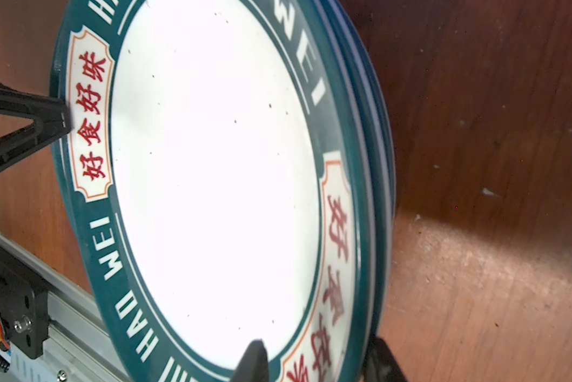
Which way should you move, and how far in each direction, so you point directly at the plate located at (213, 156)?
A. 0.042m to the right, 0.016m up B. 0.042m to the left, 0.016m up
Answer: B.
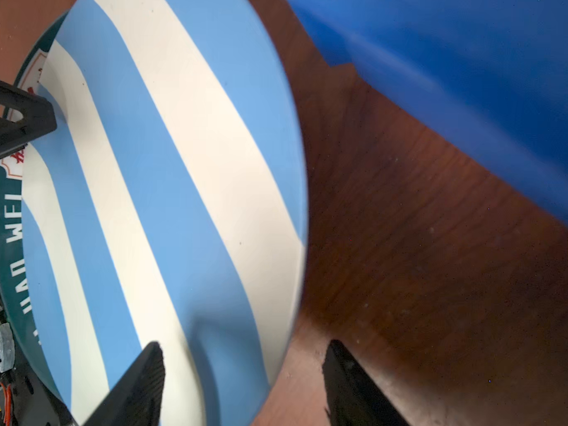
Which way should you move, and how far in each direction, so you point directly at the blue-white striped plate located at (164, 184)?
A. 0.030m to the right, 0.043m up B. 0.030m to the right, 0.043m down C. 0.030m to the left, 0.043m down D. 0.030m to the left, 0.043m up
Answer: D.
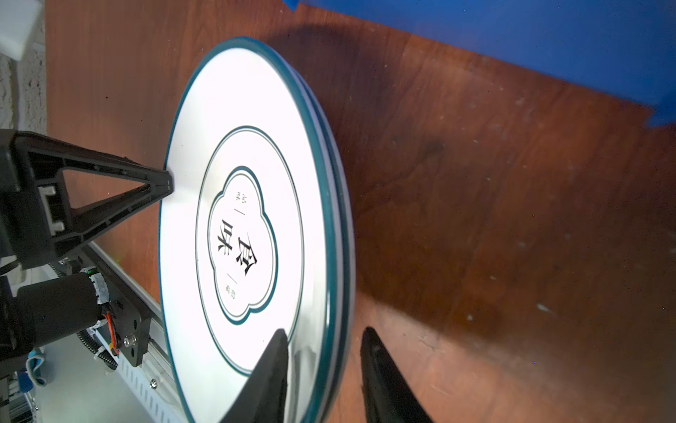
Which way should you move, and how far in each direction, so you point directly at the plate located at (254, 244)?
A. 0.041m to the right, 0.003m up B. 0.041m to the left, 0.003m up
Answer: B.
